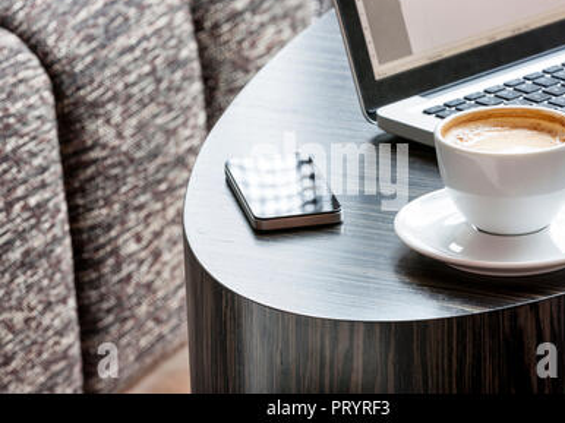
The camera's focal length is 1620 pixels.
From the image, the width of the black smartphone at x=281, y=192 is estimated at 2.2 inches.
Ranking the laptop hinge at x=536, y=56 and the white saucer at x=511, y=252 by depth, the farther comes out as the laptop hinge.
